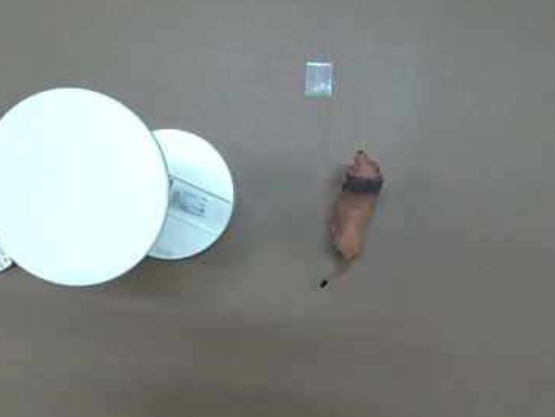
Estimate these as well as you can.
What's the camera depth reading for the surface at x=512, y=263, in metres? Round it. 0.58 meters.
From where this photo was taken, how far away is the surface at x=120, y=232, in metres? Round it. 0.36 meters.
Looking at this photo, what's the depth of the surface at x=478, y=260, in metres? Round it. 0.58 meters.
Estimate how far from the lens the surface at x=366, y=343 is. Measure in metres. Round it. 0.58 meters.
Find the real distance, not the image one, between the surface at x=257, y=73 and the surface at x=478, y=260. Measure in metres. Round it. 0.27 meters.
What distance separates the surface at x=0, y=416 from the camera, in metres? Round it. 0.58 meters.
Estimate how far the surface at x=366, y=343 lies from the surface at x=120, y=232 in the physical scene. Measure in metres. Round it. 0.31 meters.
